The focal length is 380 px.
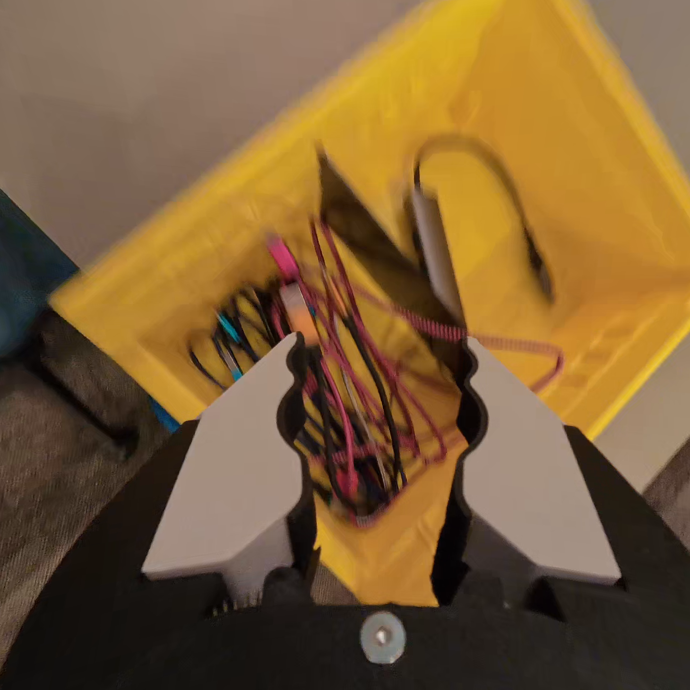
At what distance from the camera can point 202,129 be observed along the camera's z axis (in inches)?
10.87

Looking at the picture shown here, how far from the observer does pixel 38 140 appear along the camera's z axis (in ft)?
0.866

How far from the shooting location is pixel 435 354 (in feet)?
0.926

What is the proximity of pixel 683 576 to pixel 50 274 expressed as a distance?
1.441 feet

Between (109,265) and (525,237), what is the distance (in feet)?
0.903

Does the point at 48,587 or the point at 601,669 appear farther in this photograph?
the point at 48,587

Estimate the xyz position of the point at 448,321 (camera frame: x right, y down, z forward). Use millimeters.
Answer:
(66, -12, 231)

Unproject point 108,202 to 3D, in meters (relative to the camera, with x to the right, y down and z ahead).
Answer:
(-0.146, -0.086, 0.267)

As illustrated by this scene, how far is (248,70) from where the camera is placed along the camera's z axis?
0.924ft

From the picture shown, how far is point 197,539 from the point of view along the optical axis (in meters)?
0.065

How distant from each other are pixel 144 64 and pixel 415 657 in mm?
340

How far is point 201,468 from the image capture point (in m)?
0.080

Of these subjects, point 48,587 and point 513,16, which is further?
point 513,16

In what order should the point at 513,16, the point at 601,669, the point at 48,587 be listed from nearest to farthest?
the point at 601,669 → the point at 48,587 → the point at 513,16

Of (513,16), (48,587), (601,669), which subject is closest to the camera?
(601,669)

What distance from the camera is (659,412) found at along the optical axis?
0.308 metres

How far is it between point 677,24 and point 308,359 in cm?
43.1

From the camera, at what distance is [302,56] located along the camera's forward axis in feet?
0.940

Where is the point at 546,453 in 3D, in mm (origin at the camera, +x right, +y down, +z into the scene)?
(44, 24, 77)

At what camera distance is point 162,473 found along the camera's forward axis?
0.261ft

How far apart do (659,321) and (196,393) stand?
0.282 m

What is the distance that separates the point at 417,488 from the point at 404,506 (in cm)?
1.5
